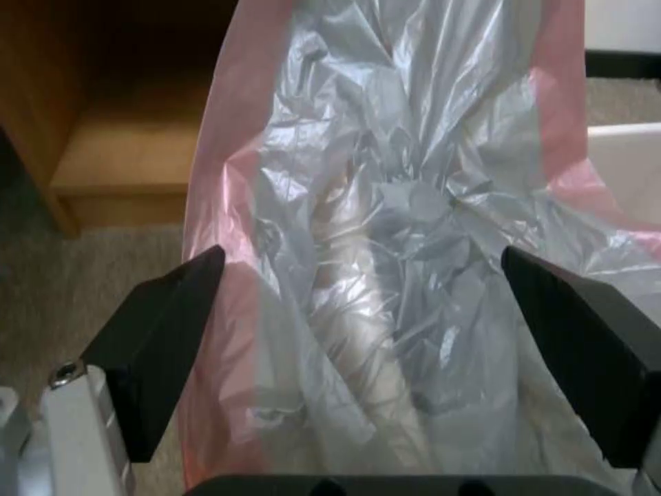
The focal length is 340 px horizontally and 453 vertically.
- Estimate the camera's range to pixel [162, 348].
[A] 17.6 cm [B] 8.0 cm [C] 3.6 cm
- [B]
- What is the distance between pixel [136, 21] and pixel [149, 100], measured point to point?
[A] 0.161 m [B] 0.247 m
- [A]
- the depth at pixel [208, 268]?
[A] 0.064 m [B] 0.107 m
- [B]
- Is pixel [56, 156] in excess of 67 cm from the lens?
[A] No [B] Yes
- [A]
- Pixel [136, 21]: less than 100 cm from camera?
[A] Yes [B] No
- [A]
